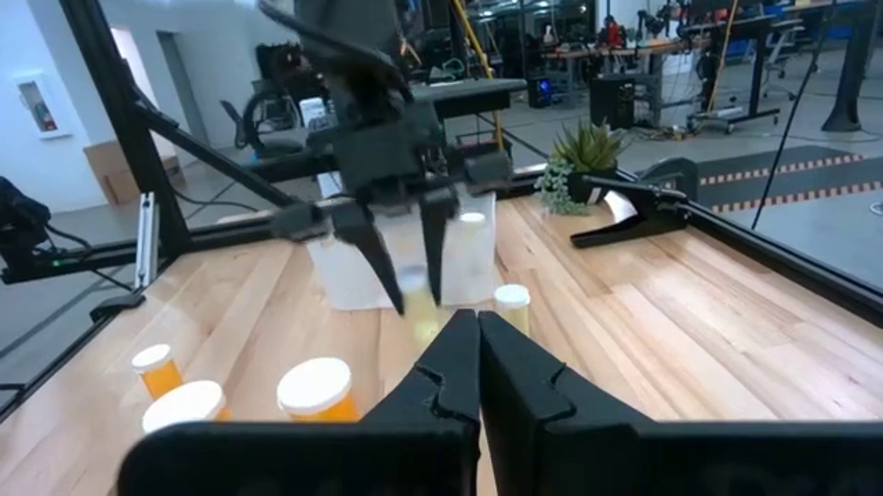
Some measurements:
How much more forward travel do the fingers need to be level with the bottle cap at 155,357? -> 0.185 m in the pointing direction.
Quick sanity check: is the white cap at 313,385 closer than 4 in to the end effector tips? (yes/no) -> No.
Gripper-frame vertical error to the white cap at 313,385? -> Move 0.117 m down.
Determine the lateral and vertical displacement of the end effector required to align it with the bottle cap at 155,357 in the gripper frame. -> Shift 0.222 m left and 0.136 m down.
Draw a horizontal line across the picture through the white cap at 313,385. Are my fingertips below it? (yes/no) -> No.
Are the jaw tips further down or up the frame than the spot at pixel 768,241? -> In the frame, the jaw tips appear further down.
